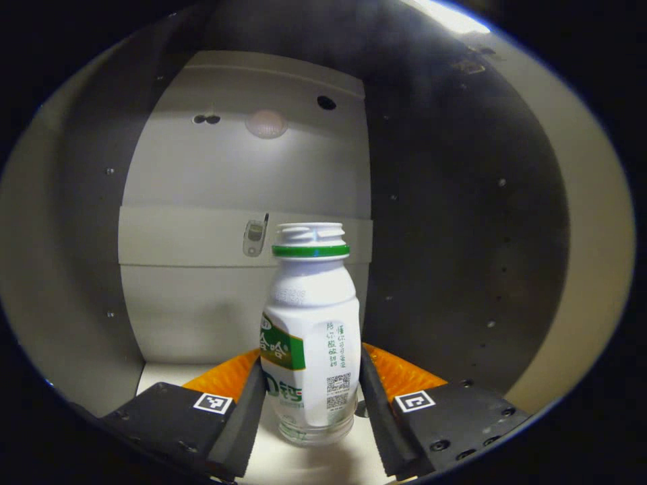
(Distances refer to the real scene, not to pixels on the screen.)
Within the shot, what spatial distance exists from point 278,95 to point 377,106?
7.03 inches

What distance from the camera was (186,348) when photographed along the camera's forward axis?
0.20 m

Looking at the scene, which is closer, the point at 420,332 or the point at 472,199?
the point at 472,199

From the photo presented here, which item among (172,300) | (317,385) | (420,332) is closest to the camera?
(317,385)

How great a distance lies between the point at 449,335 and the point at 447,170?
0.732 ft

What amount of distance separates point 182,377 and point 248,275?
0.620ft

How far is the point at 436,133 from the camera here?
0.22 m

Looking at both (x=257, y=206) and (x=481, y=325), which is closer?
(x=481, y=325)

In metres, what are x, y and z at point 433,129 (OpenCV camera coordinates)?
(0.149, -0.169, 0.223)

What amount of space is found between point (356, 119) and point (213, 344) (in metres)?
0.46

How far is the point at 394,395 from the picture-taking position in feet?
0.22

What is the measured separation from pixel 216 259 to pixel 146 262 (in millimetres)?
86

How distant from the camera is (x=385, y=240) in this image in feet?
1.05

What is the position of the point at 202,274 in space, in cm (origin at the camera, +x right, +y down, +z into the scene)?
(-13.7, 4.2, 21.5)

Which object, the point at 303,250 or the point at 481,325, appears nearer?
the point at 303,250

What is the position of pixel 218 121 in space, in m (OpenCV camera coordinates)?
(-0.137, -0.185, 0.220)

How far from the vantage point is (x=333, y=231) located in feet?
0.31

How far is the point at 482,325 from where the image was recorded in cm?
16.9

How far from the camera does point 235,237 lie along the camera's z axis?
235 millimetres

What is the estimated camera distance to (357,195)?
0.33 metres

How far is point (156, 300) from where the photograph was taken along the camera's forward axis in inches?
7.39

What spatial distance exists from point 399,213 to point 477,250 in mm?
131

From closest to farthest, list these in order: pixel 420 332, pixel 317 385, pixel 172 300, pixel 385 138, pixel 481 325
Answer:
pixel 317 385 < pixel 481 325 < pixel 172 300 < pixel 420 332 < pixel 385 138
